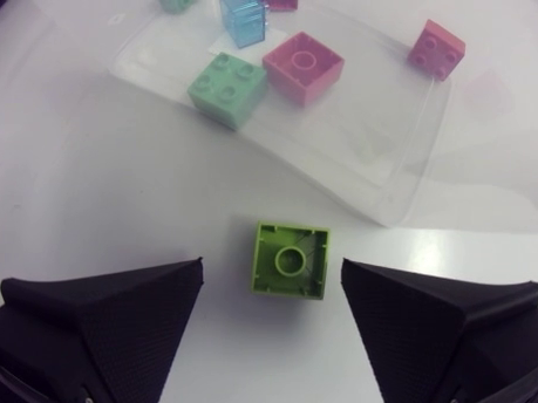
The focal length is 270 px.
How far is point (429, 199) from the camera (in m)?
0.14
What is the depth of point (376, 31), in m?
0.16
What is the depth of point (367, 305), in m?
0.09
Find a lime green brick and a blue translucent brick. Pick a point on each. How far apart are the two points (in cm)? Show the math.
Lime green brick: at (290, 265), depth ≈ 11.4 cm
Blue translucent brick: at (243, 12), depth ≈ 13.8 cm
Gap across the image ≈ 14.9 cm
Depth gap = 13.8 - 11.4 = 2.4 cm
Total distance = sqrt(gap across the image^2 + depth gap^2) = sqrt(14.9^2 + 2.4^2) = 15.1 cm
